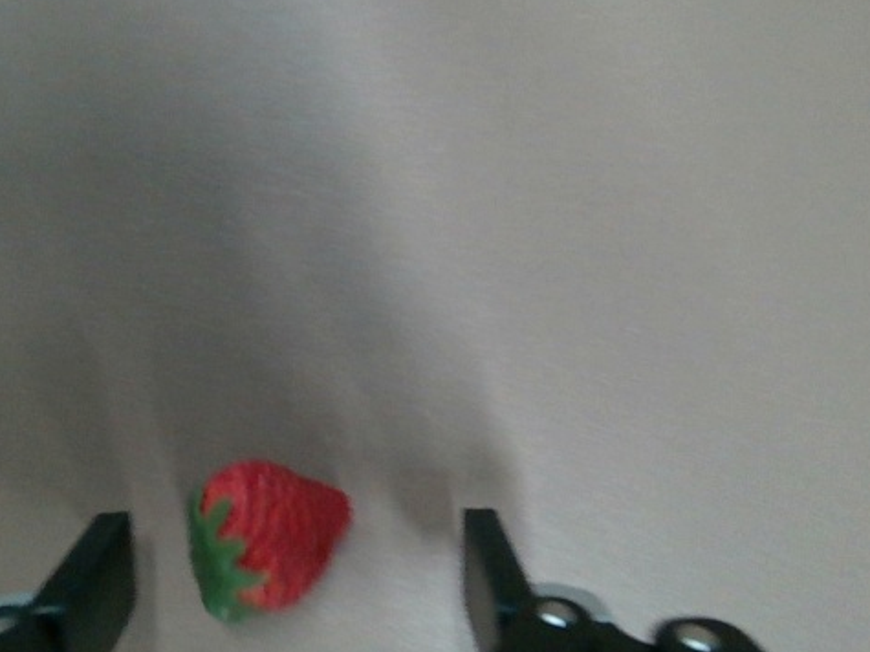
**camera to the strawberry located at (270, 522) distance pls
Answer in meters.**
0.15 meters

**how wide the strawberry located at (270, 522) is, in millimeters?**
38 millimeters

